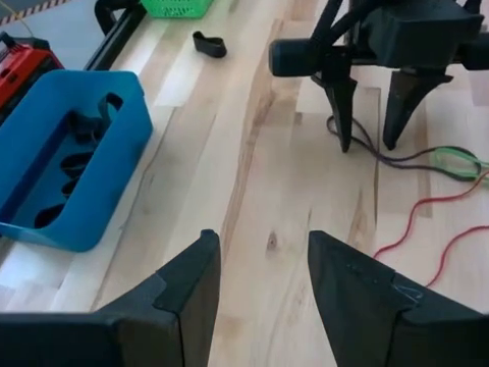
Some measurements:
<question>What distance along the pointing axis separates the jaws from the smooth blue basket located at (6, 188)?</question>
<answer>The smooth blue basket located at (6, 188) is 220 mm ahead.</answer>
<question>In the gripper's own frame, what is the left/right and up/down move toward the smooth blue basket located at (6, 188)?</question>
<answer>Aligning the claw with the smooth blue basket located at (6, 188) in the end effector's frame takes 247 mm left and 61 mm down.</answer>
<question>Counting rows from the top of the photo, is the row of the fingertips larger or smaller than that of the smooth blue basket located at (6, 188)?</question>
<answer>The row number is larger for the fingertips.</answer>
